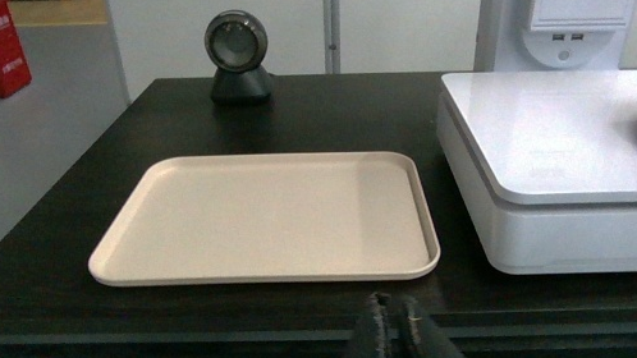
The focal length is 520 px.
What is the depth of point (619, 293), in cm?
40.7
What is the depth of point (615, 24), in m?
0.631
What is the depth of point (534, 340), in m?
0.404
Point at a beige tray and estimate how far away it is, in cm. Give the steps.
Position in the image: (319, 217)
Opposite edges: (113, 222), (429, 214)
Size in pixels = √((429 - 113)² + (222 - 214)²) = 316 px
Physical size ≈ 30.6 cm
Depth = focal length × physical size / size in pixels = 520 × 30.6 / 316 = 50.4 cm
